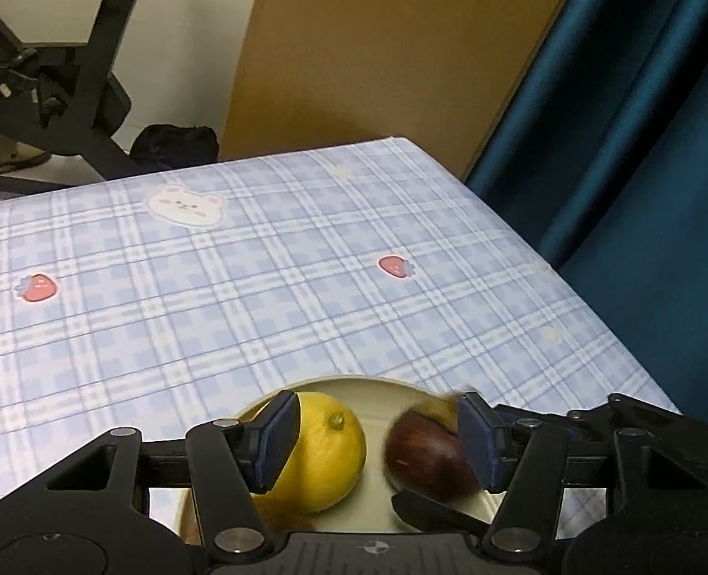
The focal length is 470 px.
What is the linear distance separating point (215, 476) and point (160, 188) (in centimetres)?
30.6

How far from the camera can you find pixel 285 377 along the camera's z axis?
0.259 m

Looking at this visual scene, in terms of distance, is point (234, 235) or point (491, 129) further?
point (491, 129)

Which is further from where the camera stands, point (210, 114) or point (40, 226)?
point (210, 114)

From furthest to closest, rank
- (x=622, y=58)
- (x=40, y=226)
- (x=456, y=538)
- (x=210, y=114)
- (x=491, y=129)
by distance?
1. (x=210, y=114)
2. (x=491, y=129)
3. (x=622, y=58)
4. (x=40, y=226)
5. (x=456, y=538)

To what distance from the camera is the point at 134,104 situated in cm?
100.2

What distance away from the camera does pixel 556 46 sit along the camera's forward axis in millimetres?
433

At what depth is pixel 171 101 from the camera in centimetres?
102.7

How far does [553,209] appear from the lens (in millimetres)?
532

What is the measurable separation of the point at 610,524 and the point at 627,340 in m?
0.452

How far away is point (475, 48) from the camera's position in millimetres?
444

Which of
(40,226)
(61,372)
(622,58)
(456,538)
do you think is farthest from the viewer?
(622,58)

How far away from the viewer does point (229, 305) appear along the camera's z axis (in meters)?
0.281

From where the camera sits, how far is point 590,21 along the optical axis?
40.3 cm

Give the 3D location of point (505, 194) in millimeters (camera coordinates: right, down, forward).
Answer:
(199, -123, 586)

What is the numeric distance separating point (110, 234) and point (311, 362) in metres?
0.162

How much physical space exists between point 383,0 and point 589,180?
0.969ft

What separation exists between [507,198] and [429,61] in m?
0.220

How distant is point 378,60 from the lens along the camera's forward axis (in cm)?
45.1

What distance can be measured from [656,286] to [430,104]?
314mm

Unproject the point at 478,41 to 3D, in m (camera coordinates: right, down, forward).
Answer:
(0.130, -0.263, 0.439)

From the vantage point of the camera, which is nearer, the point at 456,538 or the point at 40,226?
the point at 456,538

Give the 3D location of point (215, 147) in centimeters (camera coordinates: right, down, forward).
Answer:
(-33.4, -33.5, 105.9)
